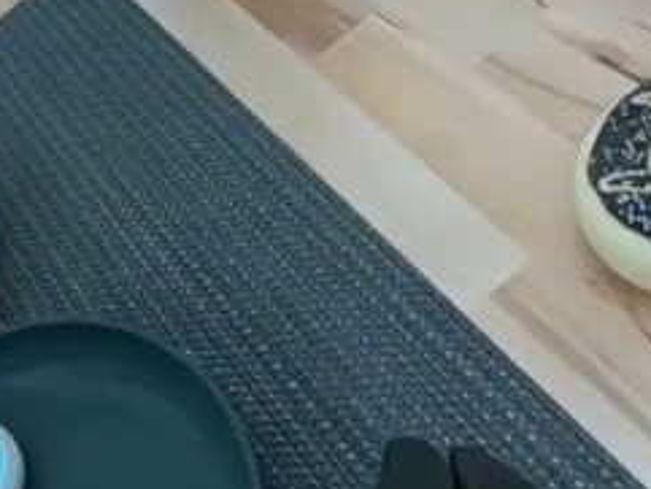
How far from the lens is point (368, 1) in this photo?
1.344ft

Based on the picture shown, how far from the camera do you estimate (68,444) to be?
323mm

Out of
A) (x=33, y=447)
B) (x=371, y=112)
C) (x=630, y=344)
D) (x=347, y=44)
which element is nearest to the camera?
(x=630, y=344)

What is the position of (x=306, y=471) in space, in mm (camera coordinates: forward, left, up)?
(294, 6, -77)

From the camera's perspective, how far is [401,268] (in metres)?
0.33

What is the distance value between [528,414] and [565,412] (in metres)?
0.01

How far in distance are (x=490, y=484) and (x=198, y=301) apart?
26.7 cm

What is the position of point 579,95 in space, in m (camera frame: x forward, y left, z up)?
(0.341, -0.098, 0.057)

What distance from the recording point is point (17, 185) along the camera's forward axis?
423 mm

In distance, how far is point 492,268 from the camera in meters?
0.31

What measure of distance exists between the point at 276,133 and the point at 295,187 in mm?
33

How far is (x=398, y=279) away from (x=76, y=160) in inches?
7.03

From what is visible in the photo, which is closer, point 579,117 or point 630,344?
point 630,344

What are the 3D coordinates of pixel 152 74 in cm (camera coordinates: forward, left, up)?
(43.4, 8.2, 8.0)

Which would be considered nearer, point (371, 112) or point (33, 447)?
point (33, 447)

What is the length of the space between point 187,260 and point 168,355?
65mm

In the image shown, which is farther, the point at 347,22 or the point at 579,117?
the point at 347,22

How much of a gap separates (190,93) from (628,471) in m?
0.26

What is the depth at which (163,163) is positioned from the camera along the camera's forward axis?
398mm

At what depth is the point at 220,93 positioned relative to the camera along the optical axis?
41.0cm

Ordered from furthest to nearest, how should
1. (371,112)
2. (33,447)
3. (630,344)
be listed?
(371,112) > (33,447) > (630,344)

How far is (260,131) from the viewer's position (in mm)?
388

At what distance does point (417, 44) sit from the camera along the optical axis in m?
0.38
